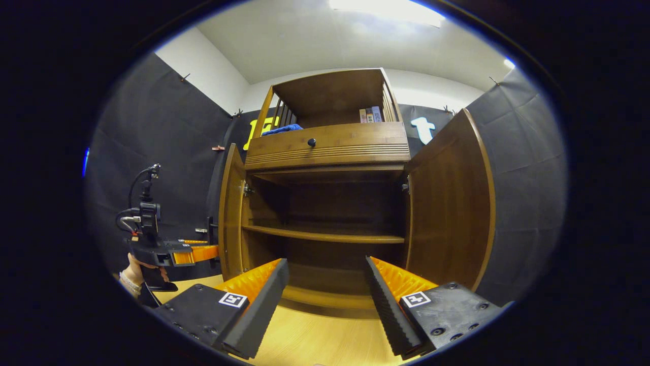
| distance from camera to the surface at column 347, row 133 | 47.6cm |
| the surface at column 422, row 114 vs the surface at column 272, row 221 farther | The surface at column 422, row 114 |
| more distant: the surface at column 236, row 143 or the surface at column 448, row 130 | The surface at column 236, row 143 |
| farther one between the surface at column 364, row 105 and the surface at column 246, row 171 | The surface at column 364, row 105 |
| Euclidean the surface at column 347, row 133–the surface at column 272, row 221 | 50.7cm |
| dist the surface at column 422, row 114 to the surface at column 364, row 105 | 56.6cm |
